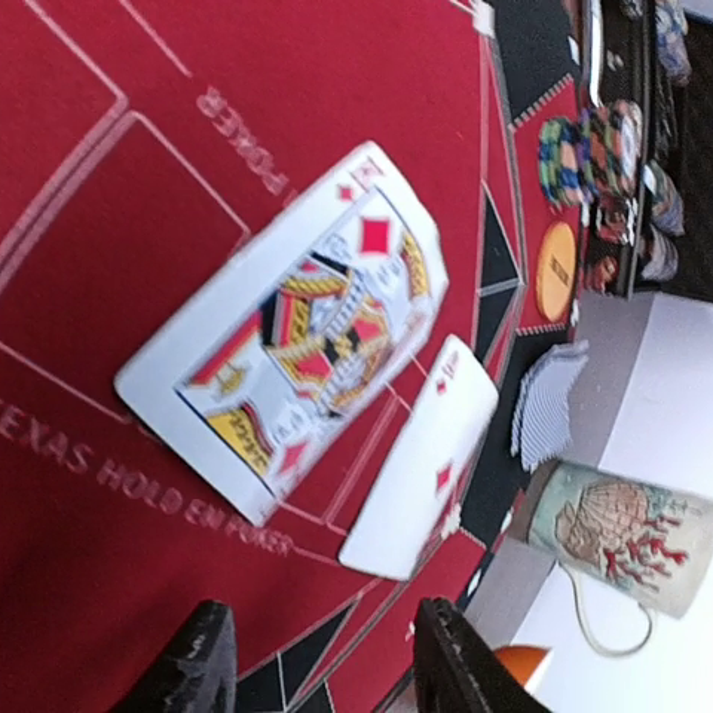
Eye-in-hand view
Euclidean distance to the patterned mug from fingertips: 11.5 inches
